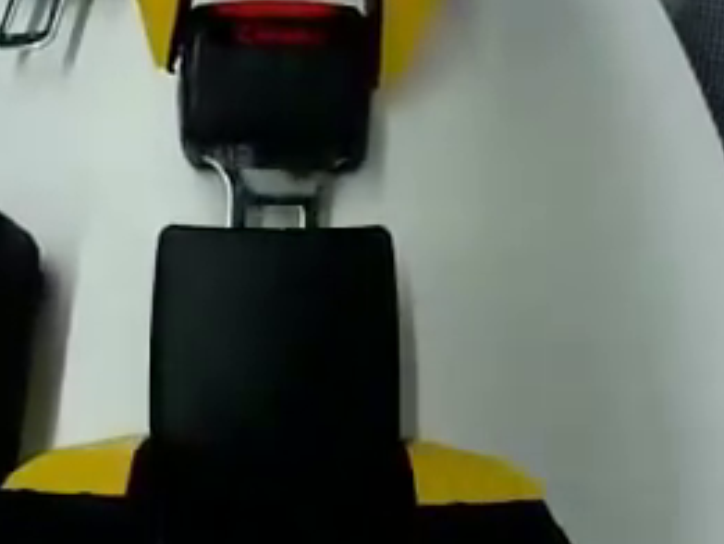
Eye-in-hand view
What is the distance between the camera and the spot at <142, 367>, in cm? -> 13.6
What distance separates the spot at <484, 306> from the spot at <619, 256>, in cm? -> 4.8
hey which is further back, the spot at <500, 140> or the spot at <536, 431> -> spot at <500, 140>
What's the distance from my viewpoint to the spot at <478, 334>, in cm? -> 15.2
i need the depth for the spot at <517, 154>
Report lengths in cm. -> 17.2
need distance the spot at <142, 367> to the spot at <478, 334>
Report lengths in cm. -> 8.5
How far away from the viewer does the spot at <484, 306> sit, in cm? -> 15.5
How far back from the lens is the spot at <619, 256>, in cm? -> 16.5
